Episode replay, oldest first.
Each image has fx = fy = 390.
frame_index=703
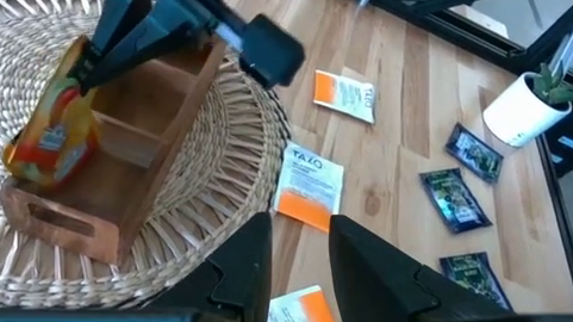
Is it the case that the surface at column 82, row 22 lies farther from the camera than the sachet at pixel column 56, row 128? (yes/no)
yes
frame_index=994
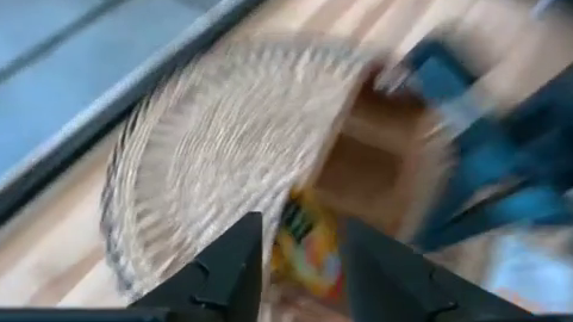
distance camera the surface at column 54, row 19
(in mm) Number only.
1859
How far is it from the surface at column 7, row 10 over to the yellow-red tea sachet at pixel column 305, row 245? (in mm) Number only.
2295
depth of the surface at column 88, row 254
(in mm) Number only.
324
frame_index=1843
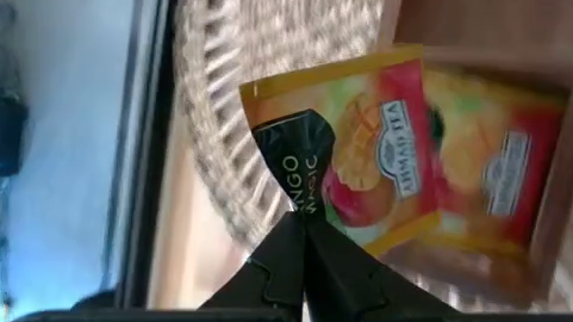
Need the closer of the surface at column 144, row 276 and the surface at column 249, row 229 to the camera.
surface at column 249, row 229
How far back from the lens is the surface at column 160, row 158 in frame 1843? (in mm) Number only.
314
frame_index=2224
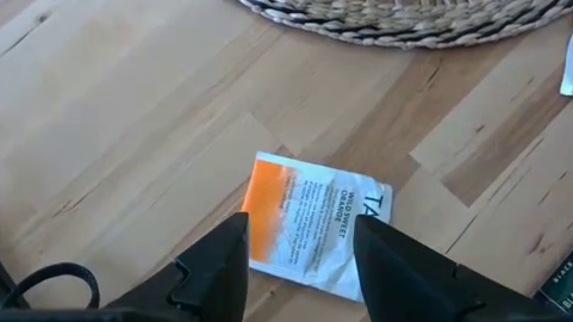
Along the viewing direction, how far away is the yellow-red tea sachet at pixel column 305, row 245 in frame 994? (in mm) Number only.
276
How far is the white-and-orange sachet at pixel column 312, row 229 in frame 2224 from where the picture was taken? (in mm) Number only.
209
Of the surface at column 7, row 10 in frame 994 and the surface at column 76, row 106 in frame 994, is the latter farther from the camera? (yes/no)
no
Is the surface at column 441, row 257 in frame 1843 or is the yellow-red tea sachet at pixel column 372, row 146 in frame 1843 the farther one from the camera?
surface at column 441, row 257 in frame 1843
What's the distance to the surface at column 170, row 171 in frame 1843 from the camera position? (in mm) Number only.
308
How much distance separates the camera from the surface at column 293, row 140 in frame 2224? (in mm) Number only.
229
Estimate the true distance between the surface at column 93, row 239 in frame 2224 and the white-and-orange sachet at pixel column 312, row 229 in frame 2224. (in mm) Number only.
127
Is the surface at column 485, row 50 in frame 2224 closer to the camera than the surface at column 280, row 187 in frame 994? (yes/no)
yes
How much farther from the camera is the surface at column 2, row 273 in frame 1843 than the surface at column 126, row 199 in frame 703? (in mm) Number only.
2238
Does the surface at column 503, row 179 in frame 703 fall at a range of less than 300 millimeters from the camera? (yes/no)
no
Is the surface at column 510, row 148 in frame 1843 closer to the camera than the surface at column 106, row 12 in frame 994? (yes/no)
yes
